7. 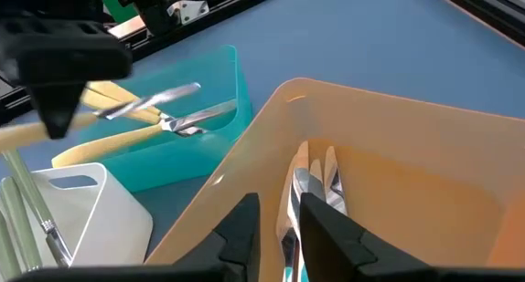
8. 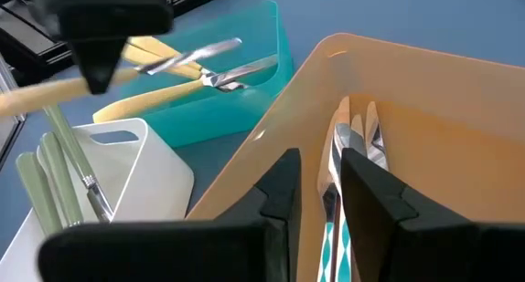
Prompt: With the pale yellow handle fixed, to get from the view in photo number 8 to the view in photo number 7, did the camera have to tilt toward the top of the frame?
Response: Yes.

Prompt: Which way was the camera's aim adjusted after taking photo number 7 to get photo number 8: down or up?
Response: Down.

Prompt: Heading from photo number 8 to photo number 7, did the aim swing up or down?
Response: Up.

